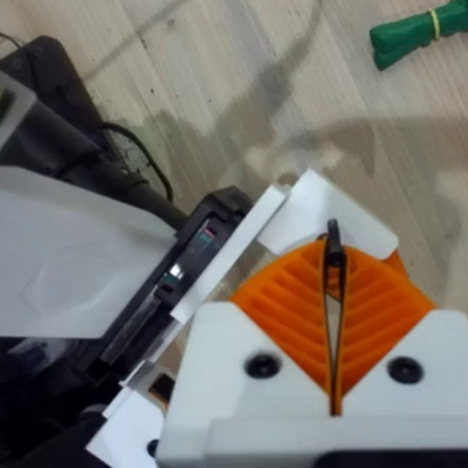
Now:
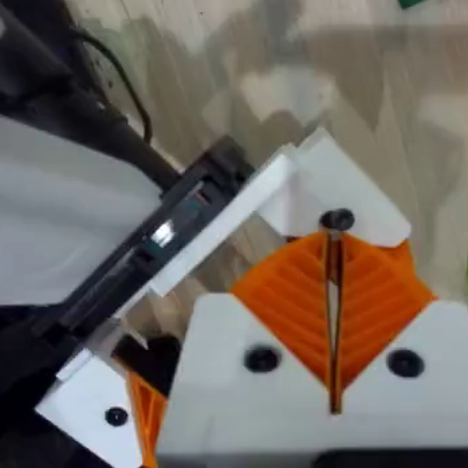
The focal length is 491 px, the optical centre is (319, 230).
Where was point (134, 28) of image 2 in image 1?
[156, 123]
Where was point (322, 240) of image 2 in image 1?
[319, 251]
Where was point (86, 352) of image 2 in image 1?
[126, 388]
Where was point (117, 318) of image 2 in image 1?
[153, 360]
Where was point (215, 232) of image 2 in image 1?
[223, 261]
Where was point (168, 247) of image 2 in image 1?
[185, 278]
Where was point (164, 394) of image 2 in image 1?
hidden
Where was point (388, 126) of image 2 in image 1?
[384, 172]
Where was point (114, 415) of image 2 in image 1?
[154, 446]
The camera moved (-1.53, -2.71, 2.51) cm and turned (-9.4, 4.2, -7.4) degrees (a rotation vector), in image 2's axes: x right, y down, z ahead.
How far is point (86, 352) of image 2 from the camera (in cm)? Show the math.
In image 1: (126, 388)
Lens distortion: small
With the camera's turn undone = (126, 388) rotated by (9.4, -4.2, 7.4) degrees = (77, 279)
Shift in y = 279 - 352 = -73 px
Pixels from centre = 279 - 230 = 49 px
Depth = (focal length × move down - pixels from centre × move ahead) / shift = (491 × (-2.71) - 49 × 2.51) / (-73) = (-1330.61 - 122.99) / (-73) = -1453.6 / (-73) = 19.9 cm
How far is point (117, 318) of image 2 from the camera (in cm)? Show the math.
In image 1: (153, 360)
Lens distortion: small
With the camera's turn undone = (153, 360) rotated by (9.4, -4.2, 7.4) degrees = (106, 255)
Shift in y = 255 - 318 = -63 px
Pixels from centre = 255 - 230 = 25 px
Depth = (focal length × move down - pixels from centre × move ahead) / shift = (491 × (-2.71) - 25 × 2.51) / (-63) = (-1330.61 - 62.75) / (-63) = -1393.36 / (-63) = 22.1 cm
